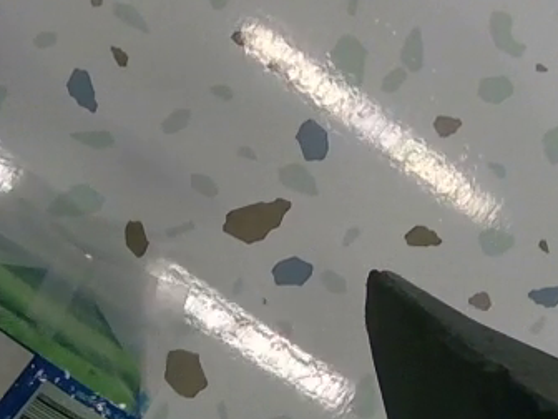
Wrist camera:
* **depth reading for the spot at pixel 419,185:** 258 millimetres
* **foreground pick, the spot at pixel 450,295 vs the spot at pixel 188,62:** the spot at pixel 188,62
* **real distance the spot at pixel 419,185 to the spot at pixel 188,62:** 101 millimetres
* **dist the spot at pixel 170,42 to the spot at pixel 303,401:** 150 millimetres
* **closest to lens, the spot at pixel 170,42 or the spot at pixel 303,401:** the spot at pixel 170,42
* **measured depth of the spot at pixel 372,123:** 249 millimetres
